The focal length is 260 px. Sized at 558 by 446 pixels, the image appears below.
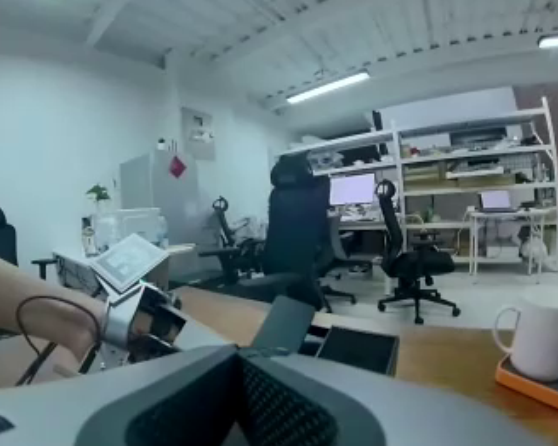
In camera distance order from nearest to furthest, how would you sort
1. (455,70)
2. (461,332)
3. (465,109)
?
(461,332) < (455,70) < (465,109)

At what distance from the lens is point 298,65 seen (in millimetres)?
3315

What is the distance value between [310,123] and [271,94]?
84.3cm

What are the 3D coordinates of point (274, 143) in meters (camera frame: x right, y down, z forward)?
(-0.053, -1.336, 4.253)

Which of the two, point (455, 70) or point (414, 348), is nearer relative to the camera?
point (414, 348)

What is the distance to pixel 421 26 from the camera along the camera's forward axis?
243.2cm

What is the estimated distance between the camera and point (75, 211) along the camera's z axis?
1810 millimetres

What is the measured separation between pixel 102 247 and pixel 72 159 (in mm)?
1200

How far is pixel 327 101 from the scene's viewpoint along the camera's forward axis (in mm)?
4107

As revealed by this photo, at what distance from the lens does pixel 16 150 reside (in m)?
1.378

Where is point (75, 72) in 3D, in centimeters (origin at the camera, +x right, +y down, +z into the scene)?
(-186.2, -144.6, 174.7)

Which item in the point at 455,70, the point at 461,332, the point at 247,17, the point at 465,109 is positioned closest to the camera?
the point at 461,332

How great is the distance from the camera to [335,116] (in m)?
4.209

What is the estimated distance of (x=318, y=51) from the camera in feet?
9.867

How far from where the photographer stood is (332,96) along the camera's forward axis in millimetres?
4032

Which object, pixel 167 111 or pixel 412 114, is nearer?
pixel 167 111

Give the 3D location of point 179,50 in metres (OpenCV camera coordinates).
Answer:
(-1.110, -2.052, 2.533)

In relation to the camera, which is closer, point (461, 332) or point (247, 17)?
point (461, 332)

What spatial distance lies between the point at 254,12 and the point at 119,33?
1408 mm

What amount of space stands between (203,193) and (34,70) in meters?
2.117

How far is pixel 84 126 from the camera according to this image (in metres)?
1.856

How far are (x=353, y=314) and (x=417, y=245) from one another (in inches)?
30.18

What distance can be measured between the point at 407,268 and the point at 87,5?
353.7cm
